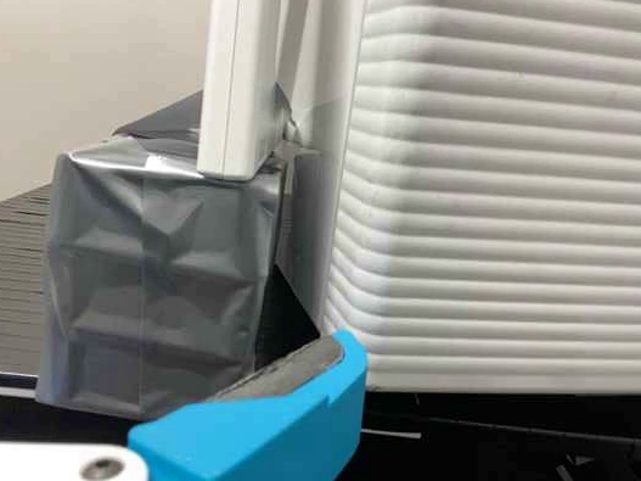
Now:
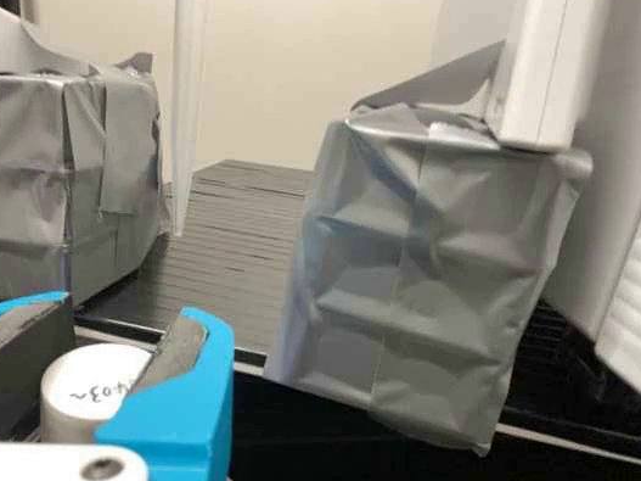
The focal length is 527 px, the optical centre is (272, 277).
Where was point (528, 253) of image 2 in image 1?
[244, 267]
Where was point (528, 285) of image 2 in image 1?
[249, 294]
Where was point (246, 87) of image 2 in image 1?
[95, 99]
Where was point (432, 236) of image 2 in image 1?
[164, 257]
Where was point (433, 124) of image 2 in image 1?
[150, 156]
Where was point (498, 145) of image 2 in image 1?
[201, 175]
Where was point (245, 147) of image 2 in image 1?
hidden
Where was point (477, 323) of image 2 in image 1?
[216, 330]
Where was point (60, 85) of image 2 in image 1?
out of view
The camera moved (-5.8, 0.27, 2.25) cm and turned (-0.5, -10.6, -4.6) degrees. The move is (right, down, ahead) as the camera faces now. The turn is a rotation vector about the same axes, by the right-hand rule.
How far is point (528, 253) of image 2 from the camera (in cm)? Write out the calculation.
Match in image 1: (244, 267)
Lens distortion: small
Without the rotation = (244, 267) rotated by (0.5, 10.6, 4.6) degrees = (343, 264)
Disparity in x = 343 - 528 = -185 px
Pixels from centre = 343 - 272 = 71 px
Depth = (focal length × move right - pixels from centre × move ahead) / disparity = (527 × (-5.8) - 71 × 2.25) / (-185) = (-3056.6 - 159.75) / (-185) = -3216.35 / (-185) = 17.4 cm
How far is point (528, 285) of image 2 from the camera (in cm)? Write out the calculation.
Match in image 1: (249, 294)
Lens distortion: small
Without the rotation = (249, 294) rotated by (0.5, 10.6, 4.6) degrees = (346, 292)
Disparity in x = 346 - 528 = -182 px
Pixels from centre = 346 - 272 = 74 px
Depth = (focal length × move right - pixels from centre × move ahead) / disparity = (527 × (-5.8) - 74 × 2.25) / (-182) = (-3056.6 - 166.5) / (-182) = -3223.1 / (-182) = 17.7 cm
